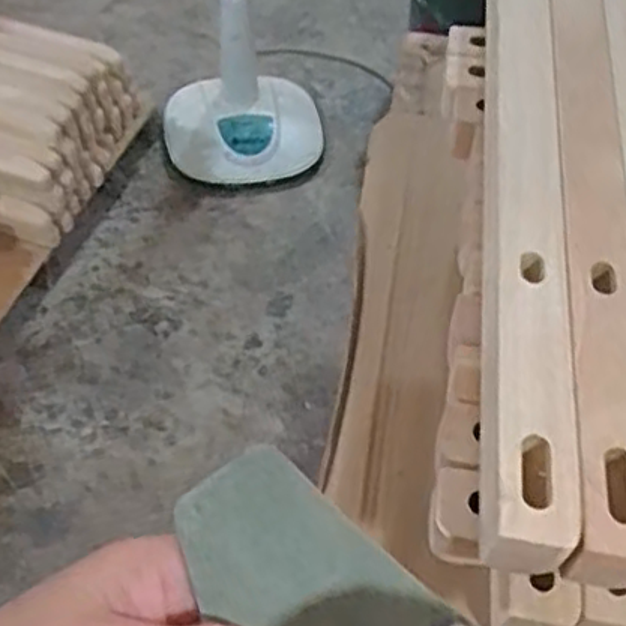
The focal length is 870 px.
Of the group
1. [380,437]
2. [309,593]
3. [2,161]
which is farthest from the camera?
[2,161]

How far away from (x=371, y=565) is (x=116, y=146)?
149.3cm

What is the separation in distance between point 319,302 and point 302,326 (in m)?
0.054

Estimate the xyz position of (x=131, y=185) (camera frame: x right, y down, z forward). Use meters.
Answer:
(-0.365, -0.257, 1.763)

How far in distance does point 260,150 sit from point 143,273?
1.165 ft

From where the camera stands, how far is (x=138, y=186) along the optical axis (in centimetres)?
176.4

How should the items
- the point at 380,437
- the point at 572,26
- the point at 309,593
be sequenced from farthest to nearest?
the point at 380,437, the point at 572,26, the point at 309,593

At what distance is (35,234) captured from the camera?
1.525 meters

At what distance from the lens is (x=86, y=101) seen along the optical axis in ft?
4.980

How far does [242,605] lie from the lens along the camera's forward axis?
0.760ft

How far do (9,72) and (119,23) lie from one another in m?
0.677

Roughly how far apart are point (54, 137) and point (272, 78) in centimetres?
59.2

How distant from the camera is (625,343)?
1.255 feet

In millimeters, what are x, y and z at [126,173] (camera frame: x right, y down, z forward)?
(-373, -280, 1759)

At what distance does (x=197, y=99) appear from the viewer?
1816 mm

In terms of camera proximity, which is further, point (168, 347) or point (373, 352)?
point (168, 347)

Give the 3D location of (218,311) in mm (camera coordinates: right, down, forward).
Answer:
(-176, -3, 1623)

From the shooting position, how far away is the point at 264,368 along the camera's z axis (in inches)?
61.11

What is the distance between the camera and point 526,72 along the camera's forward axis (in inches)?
19.99

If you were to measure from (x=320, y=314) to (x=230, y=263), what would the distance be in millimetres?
221

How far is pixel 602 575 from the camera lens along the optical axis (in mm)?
340

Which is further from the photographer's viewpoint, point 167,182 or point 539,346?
point 167,182

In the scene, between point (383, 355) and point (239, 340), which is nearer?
point (383, 355)
